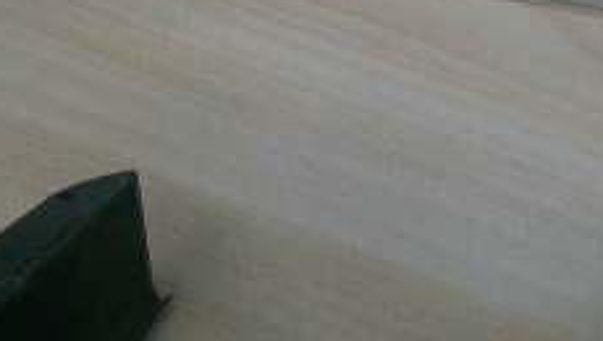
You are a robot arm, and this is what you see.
Check if the spot at pixel column 61, row 203 is closer to camera than the spot at pixel column 205, row 111.
Answer: Yes
Check: the spot at pixel column 255, row 276 nearer than 22 centimeters to camera?
Answer: Yes
The spot at pixel column 161, row 198 is how far from the camera? Give it in cm.
Answer: About 11.0 centimeters
Compare the depth of the spot at pixel column 517, row 337 and the spot at pixel column 155, row 108. Which is farther?
Answer: The spot at pixel column 155, row 108
What depth would a depth sensor at the camera report for the spot at pixel column 245, row 103? Give it in cm.
Answer: About 11.7 centimeters
The spot at pixel column 255, row 276 from the spot at pixel column 517, row 337, distance? Give it in cm.
Answer: About 4.5 centimeters
